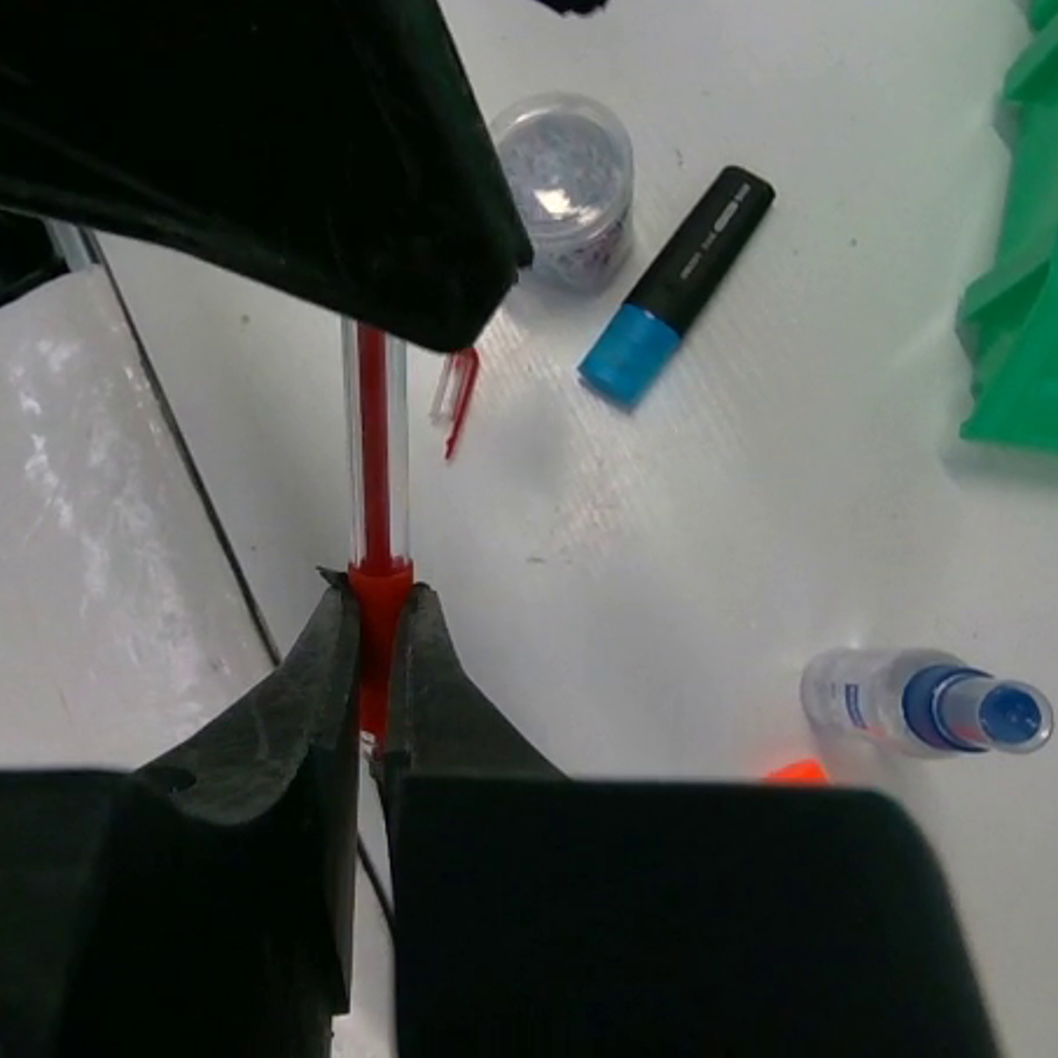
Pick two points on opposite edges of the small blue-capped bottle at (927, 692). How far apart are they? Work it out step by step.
Real size ≈ 2.9 cm
Edges: (927, 650), (927, 755)
Size in pixels = 755 - 650 = 105 px
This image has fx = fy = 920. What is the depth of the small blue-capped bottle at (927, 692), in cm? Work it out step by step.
Depth = focal length * real size / size in pixels = 920 * 2.9 / 105 = 25.4 cm
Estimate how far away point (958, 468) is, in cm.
34.3
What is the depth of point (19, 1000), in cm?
2.9
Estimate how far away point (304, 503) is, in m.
0.378
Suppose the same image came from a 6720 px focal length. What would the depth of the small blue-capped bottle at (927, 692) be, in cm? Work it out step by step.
Depth = focal length * real size / size in pixels = 6720 * 2.9 / 105 = 185.6 cm
